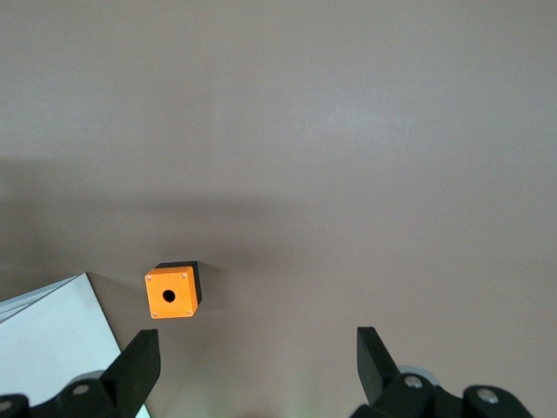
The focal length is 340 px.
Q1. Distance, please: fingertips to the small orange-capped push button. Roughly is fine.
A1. 0.42 m.

